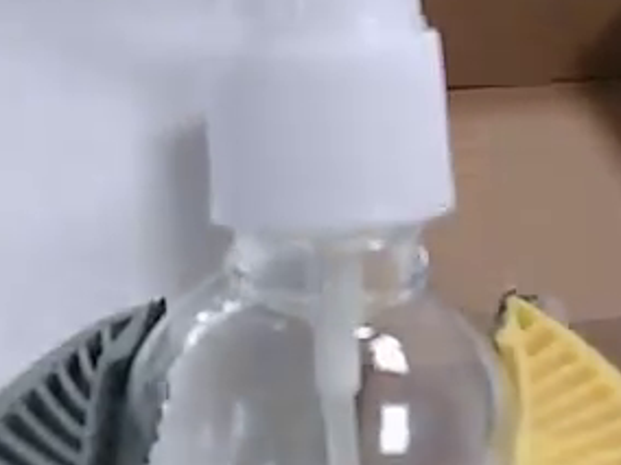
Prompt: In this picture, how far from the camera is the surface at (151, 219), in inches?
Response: 13.8

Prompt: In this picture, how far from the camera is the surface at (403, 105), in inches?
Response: 5.1

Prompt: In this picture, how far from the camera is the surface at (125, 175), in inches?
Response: 14.4

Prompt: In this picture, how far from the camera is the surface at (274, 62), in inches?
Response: 5.0

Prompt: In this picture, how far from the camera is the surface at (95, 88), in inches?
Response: 16.0

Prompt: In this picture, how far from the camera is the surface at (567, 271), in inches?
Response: 13.5

